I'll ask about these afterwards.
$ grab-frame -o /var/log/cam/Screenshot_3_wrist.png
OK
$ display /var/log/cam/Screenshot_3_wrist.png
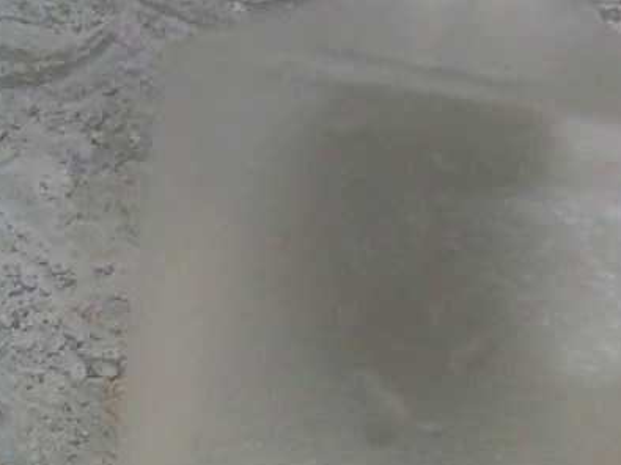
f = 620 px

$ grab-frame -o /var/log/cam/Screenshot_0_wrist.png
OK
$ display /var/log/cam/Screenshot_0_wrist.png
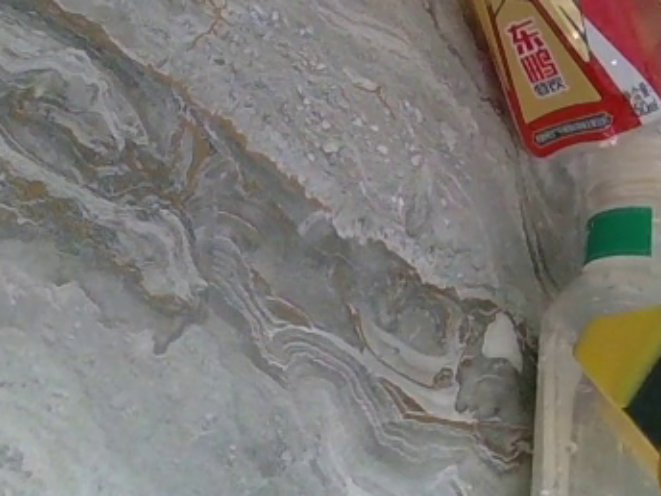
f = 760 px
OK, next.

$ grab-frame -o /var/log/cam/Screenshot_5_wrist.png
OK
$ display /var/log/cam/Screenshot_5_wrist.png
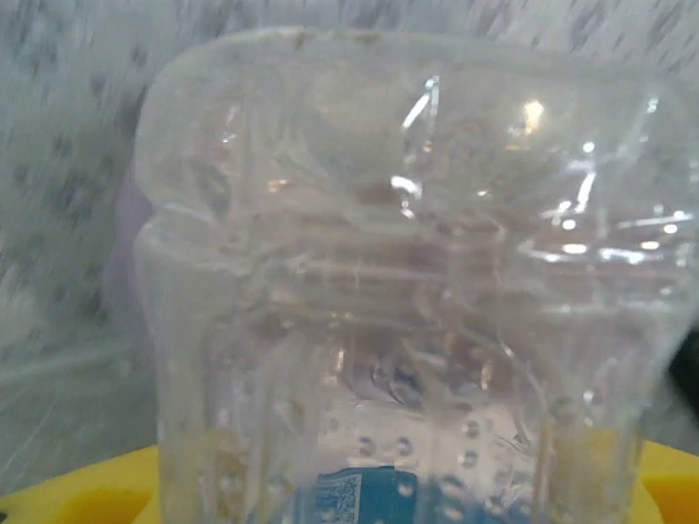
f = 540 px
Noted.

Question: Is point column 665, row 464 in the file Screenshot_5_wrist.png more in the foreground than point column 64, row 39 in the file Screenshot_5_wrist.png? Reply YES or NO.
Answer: YES

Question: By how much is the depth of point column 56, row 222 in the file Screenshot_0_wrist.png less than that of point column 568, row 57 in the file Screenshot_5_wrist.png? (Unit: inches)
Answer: 14 in

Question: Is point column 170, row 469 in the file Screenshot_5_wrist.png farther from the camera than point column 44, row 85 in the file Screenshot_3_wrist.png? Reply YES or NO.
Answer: NO

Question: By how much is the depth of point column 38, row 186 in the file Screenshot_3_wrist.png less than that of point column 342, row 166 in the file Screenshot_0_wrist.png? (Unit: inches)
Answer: 5 in

